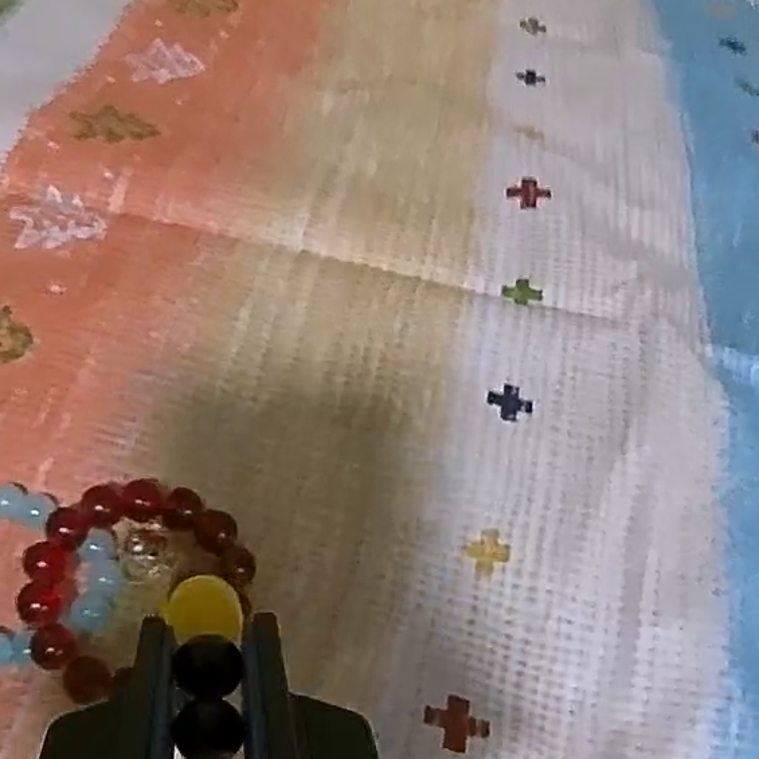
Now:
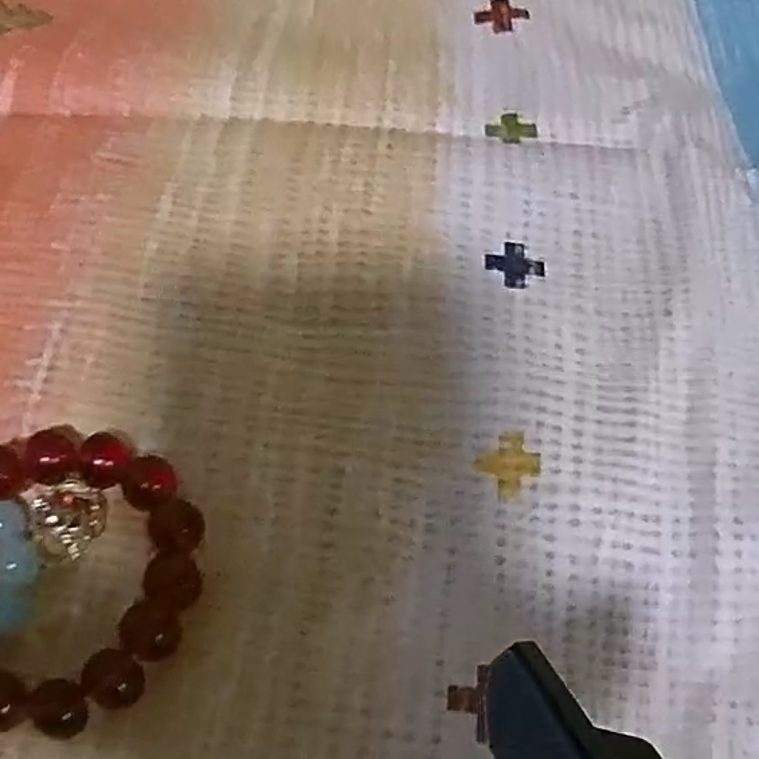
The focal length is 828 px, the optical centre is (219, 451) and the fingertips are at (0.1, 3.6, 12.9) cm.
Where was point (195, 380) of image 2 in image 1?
[255, 459]
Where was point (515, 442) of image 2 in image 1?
[492, 536]
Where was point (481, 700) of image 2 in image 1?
[449, 719]
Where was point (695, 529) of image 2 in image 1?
[623, 616]
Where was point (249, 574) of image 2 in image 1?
[283, 610]
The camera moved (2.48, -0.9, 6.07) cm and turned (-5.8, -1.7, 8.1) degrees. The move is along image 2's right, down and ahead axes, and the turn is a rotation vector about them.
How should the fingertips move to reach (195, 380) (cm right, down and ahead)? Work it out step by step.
In image 1: (255, 459)
Lens distortion: small
Without the rotation = (255, 459) rotated by (5.8, 1.7, -8.1) degrees = (275, 368)
Parallax in x = 275 - 195 = 80 px
Pixels from centre = 275 - 219 = 56 px
Depth = (focal length · move right - pixels from centre · move ahead) / parallax = (828 · 2.48 - 56 · 6.07) / 80 = (2053.44 - 339.92) / 80 = 1713.52 / 80 = 21.4 cm
Right of the camera = (x - centre x) · depth / focal length = (195 - 219) · 21.4 / 828 = -0.6 cm
Down from the camera = (y - centre y) · depth / focal length = (380 - 451) · 21.4 / 828 = -1.8 cm
From the fingertips = (right, down, depth) - fingertips = (-0.6, -1.8, 21.4) - (0.1, 3.6, 12.9) = (-0.7, -5.4, 8.5) cm
Would the fingertips close on that exact spot? no
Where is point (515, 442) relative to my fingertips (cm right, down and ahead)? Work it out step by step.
In image 1: (492, 536)
Lens distortion: too large to triangulate
Depth ≈ 19.0 cm
Right of the camera ≈ 7.1 cm
Down from the camera ≈ -0.2 cm
From the fingertips = (right, down, depth) - fingertips = (7.1, -0.2, 19.0) - (0.1, 3.6, 12.9) = (7.0, -3.8, 6.1) cm
Would the fingertips close on that exact spot? no
